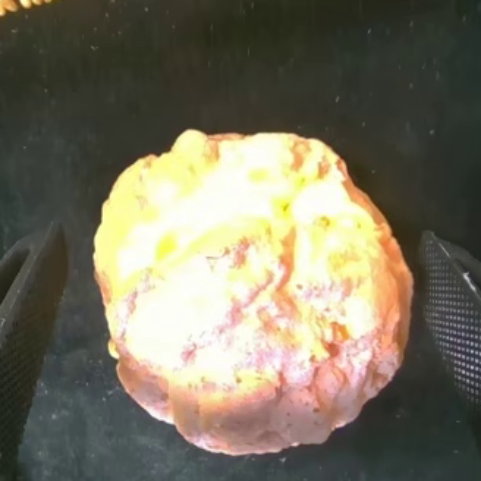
the ridged orange-and-cream bread roll at pixel (x=254, y=277) width (real): 2.6 inches.
the ridged orange-and-cream bread roll at pixel (x=254, y=277) depth from viewpoint: 3.5 inches.
